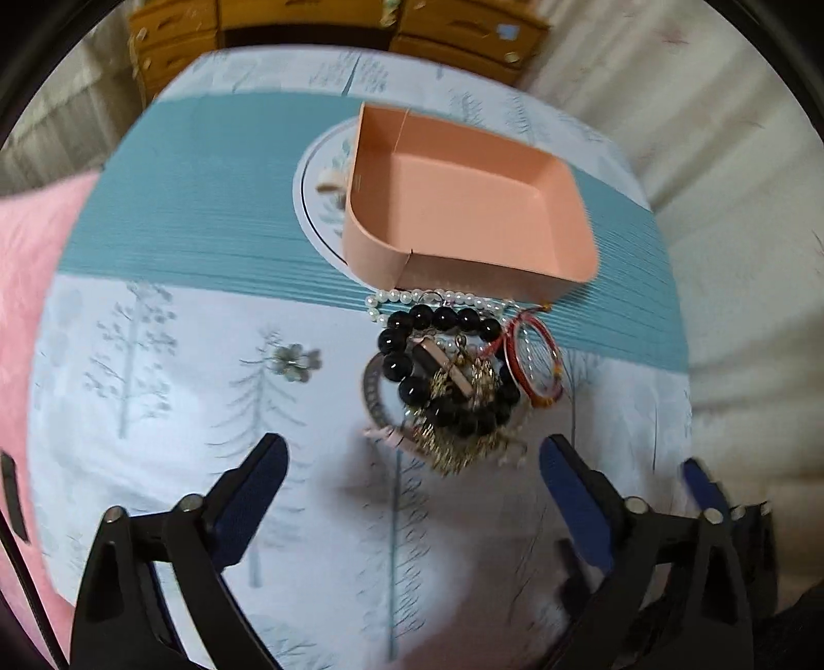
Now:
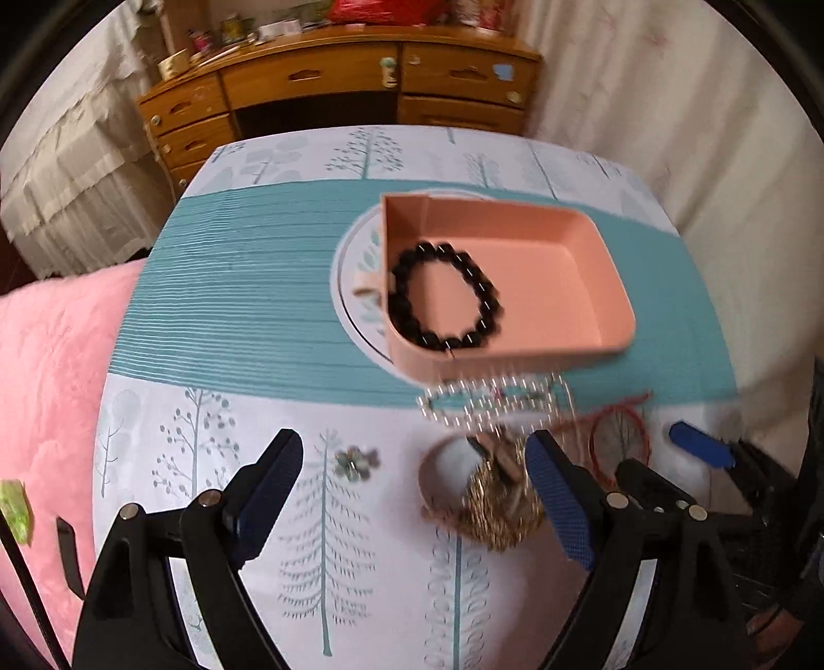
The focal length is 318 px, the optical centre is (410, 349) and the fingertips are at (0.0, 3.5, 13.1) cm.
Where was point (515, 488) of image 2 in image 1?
[465, 405]
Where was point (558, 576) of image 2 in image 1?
[501, 508]
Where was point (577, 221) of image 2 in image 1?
[553, 164]
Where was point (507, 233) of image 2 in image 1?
[480, 164]
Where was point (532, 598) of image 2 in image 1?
[473, 532]
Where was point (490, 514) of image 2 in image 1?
[437, 429]
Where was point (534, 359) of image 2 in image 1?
[491, 280]
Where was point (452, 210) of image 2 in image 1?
[428, 130]
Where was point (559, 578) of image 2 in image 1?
[502, 510]
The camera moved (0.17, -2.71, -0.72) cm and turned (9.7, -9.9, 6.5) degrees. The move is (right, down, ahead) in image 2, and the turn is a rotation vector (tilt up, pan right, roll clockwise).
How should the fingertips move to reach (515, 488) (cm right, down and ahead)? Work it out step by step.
Match in image 1: (465, 405)
Lens distortion: too large to triangulate
Estimated depth: about 16.4 cm
Right of the camera: about 6.1 cm
Down from the camera: about 8.0 cm
Offset = (right, down, depth) - fingertips = (6.1, 8.0, 16.4) - (0.0, 3.5, 13.1) = (6.1, 4.5, 3.3) cm
Between the fingers? no
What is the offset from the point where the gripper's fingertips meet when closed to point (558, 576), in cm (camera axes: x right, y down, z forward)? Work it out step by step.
Match in image 1: (501, 508)
Lens distortion: too large to triangulate
Estimated depth: about 15.6 cm
Right of the camera: about 10.0 cm
Down from the camera: about 15.4 cm
Offset = (right, down, depth) - fingertips = (10.0, 15.4, 15.6) - (0.0, 3.5, 13.1) = (10.0, 11.9, 2.5) cm
Between the fingers? no
